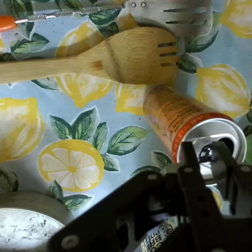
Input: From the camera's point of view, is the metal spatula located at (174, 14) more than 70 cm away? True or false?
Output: False
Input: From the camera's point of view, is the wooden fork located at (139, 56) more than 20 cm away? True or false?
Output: True
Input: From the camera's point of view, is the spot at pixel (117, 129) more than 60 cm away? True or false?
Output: False
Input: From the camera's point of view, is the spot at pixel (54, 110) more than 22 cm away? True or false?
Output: True
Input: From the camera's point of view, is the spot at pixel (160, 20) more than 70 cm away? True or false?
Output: False
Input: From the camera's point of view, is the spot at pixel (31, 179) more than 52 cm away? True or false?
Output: False
